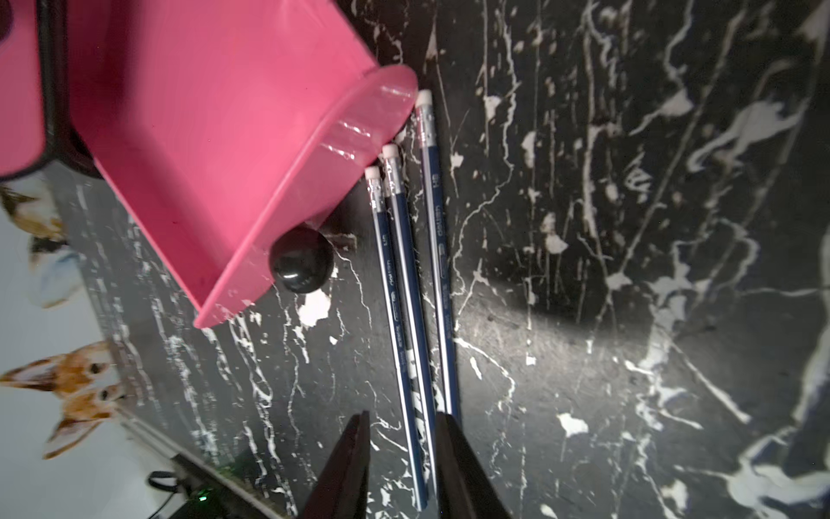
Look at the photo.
Question: Robot, how far forward along the tool axis is the black knob near 301,260 from your fingertips? Tell me briefly.
Answer: I'd say 56 millimeters.

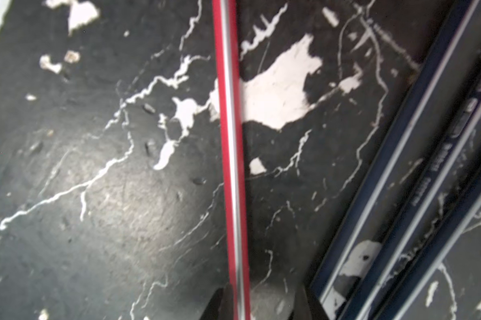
Question: Robot, how far forward along the tool axis is the pink pencil from your fingertips? Tell me briefly.
Answer: I'd say 13 millimeters.

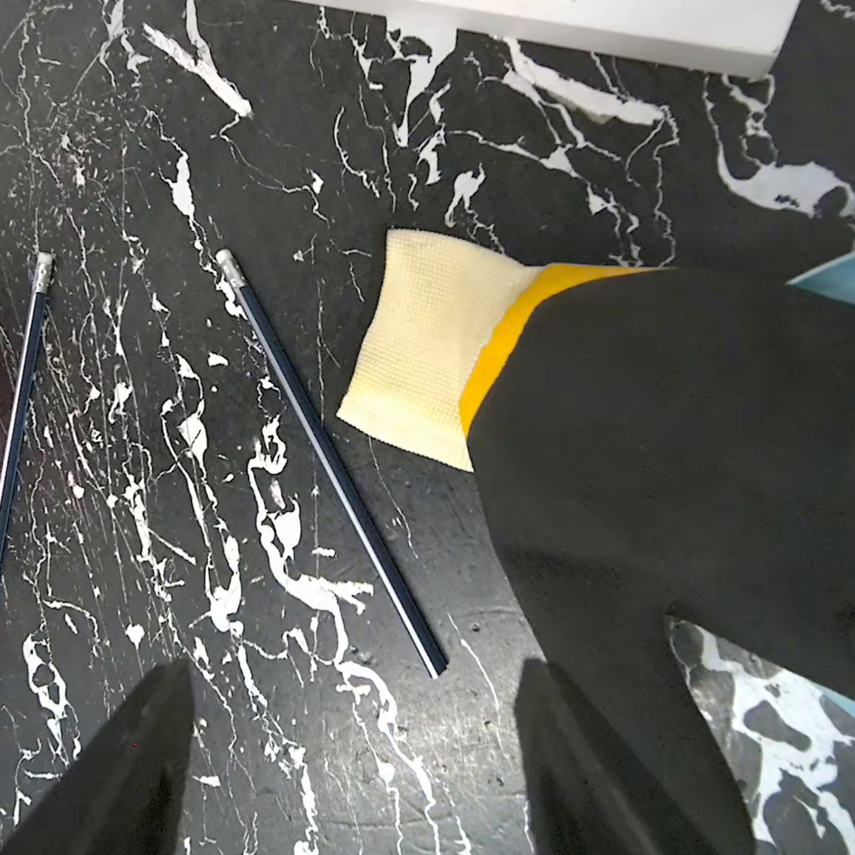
Question: Robot, how far forward along the tool axis is the glove near 721,469 from your fingertips? Tell me briefly.
Answer: I'd say 74 millimeters.

